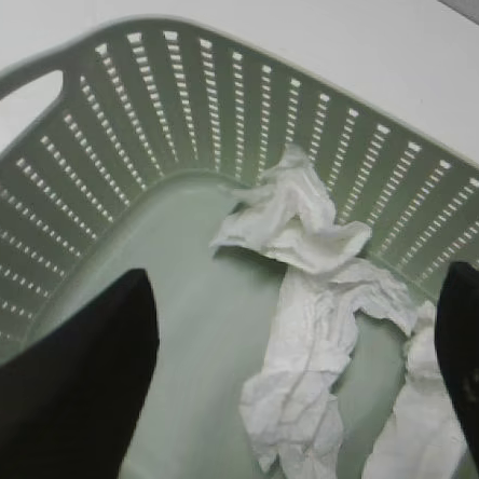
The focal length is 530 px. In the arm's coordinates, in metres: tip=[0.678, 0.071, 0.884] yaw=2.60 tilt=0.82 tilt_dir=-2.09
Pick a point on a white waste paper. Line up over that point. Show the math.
White waste paper: at (419, 446)
Going straight down, the gripper lands at: (302, 359)
Gap right in the image ~ 0.044 m
Gap up in the image ~ -0.032 m
Image right, in the arm's axes = (cos(yaw), sin(yaw)) = (cos(2.60), sin(2.60)) = (-0.857, 0.516)
Image up, in the arm's axes = (-sin(yaw), cos(yaw)) = (-0.516, -0.857)
Move = gap right * image right + gap up * image up = 0.044 * (-0.857, 0.516) + (-0.032) * (-0.516, -0.857) = (-0.021, 0.050) m
Target = tip + move = (0.678, 0.071) + (-0.021, 0.050) = (0.657, 0.121) m
Length of the move = sqrt((-0.021)**2 + 0.050**2) = 0.054 m
Already lined up (within 0.02 m)? 0.054 >= 0.02, so no
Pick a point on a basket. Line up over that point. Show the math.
Basket: at (169, 111)
Going straight down, the gripper lands at: (302, 359)
Gap right in the image ~ -0.051 m
Gap up in the image ~ 0.091 m
Image right, in the arm's axes = (cos(yaw), sin(yaw)) = (cos(2.60), sin(2.60)) = (-0.857, 0.516)
Image up, in the arm's axes = (-sin(yaw), cos(yaw)) = (-0.516, -0.857)
Move = gap right * image right + gap up * image up = -0.051 * (-0.857, 0.516) + 0.091 * (-0.516, -0.857) = (-0.003, -0.104) m
Target = tip + move = (0.678, 0.071) + (-0.003, -0.104) = (0.675, -0.033) m
Length of the move = sqrt((-0.003)**2 + (-0.104)**2) = 0.104 m
Already lined up (within 0.02 m)? 0.104 >= 0.02, so no
